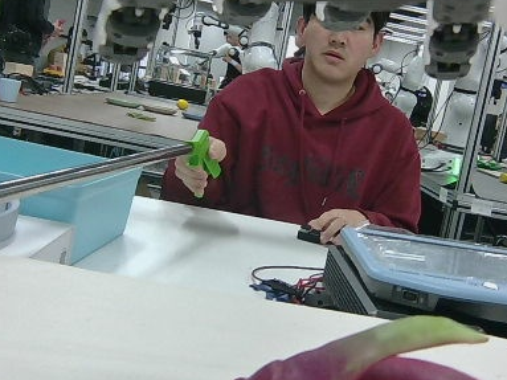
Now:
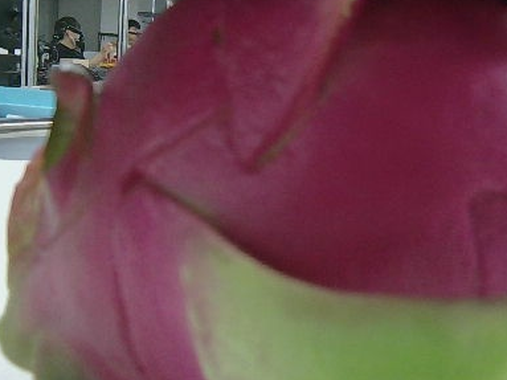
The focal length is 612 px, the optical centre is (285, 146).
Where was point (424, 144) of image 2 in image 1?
out of view
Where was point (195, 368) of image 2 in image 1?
out of view
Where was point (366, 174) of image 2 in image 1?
out of view
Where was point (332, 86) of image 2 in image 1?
out of view
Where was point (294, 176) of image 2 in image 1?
out of view
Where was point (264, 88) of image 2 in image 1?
out of view
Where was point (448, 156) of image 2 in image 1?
out of view
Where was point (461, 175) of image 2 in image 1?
out of view
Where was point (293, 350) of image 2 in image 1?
out of view
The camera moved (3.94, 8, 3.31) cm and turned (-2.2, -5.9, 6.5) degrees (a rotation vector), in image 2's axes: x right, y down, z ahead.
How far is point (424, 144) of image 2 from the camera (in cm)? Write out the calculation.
In image 1: out of view, so can't triangulate
Depth by eye ≈ 7.4 cm
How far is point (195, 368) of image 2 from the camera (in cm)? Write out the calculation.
In image 1: out of view, so can't triangulate
Depth by eye ≈ 7.8 cm
